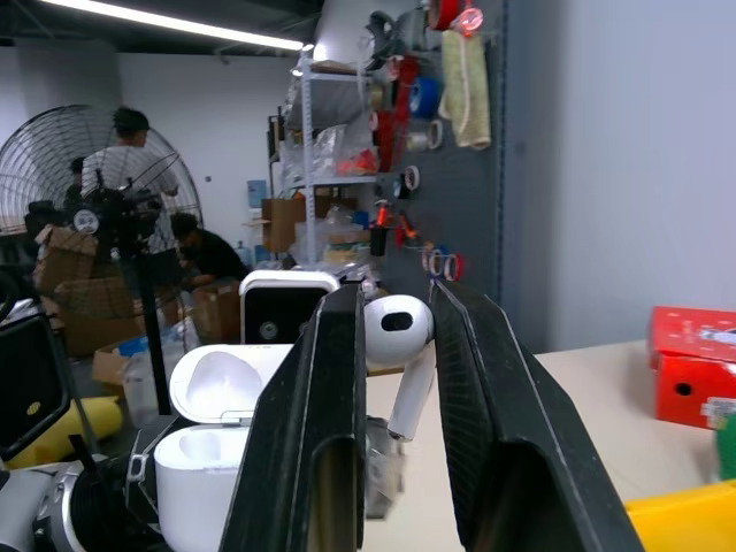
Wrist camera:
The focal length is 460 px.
The depth of the spot at pixel (94, 491) is 27 centimetres.
Of the spot at pixel (441, 347) and the spot at pixel (684, 403), nearest the camera position is the spot at pixel (441, 347).
The range offset of the spot at pixel (730, 428) beyond the spot at pixel (61, 530) is 17 centimetres.
The spot at pixel (40, 421) has a depth from the camera of 114 centimetres.
The depth at the spot at pixel (342, 319) is 7 centimetres.
